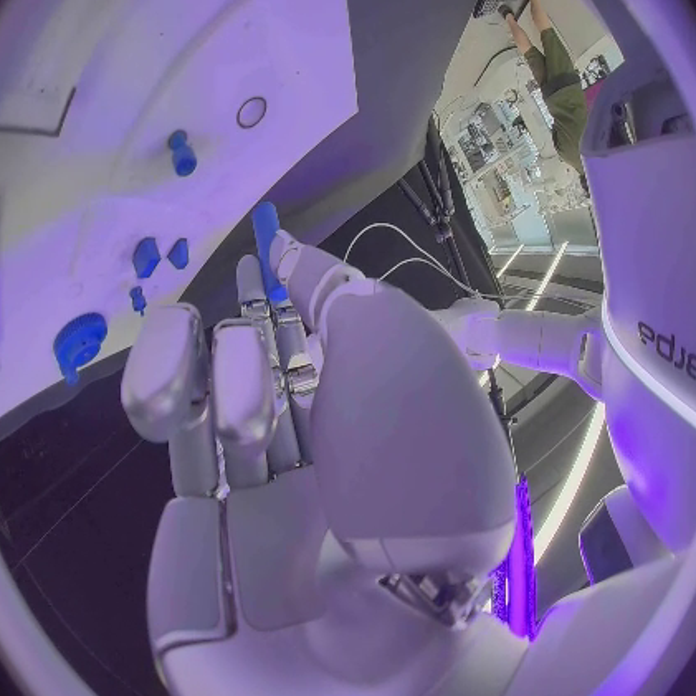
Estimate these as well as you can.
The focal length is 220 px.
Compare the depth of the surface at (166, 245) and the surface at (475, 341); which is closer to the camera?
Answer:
Should be the surface at (166, 245).
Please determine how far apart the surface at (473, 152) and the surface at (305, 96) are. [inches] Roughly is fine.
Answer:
approx 145 inches
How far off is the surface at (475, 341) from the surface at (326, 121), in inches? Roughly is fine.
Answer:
approx 15 inches
